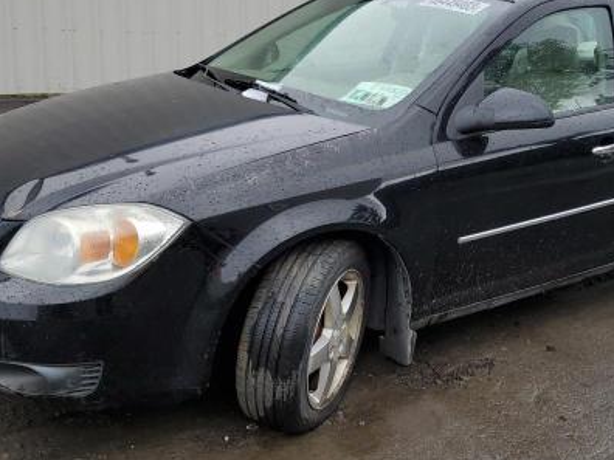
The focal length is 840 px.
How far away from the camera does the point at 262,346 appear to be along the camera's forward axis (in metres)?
2.73

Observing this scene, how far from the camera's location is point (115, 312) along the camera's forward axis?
2.49 m

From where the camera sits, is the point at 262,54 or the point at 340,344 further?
the point at 262,54

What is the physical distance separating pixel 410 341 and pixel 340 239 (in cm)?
58

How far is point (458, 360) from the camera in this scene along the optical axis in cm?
359

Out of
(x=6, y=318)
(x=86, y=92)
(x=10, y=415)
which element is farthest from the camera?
(x=86, y=92)

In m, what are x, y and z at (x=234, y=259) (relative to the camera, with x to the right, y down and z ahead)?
(-0.22, 0.09, 2.63)

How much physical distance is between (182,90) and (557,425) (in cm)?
198

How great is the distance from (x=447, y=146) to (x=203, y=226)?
103cm

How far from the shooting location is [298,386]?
9.13 ft

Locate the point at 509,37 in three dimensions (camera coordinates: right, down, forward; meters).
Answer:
(0.82, -0.78, 3.35)

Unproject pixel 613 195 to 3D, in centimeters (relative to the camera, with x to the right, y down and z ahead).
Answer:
(139, -15, 371)

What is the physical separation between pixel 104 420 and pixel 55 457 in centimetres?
25

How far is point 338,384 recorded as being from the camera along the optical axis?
3043 millimetres

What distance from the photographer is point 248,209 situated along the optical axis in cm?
264

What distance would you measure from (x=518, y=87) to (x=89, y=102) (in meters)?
1.73

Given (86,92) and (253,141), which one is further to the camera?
(86,92)

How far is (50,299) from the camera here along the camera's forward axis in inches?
96.6

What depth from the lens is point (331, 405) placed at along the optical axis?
9.93 ft

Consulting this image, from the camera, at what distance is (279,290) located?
2719mm

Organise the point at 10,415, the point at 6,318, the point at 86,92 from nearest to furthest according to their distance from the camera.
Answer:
the point at 6,318, the point at 10,415, the point at 86,92

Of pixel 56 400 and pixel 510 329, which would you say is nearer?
pixel 56 400

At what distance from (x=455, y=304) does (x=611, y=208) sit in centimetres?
99
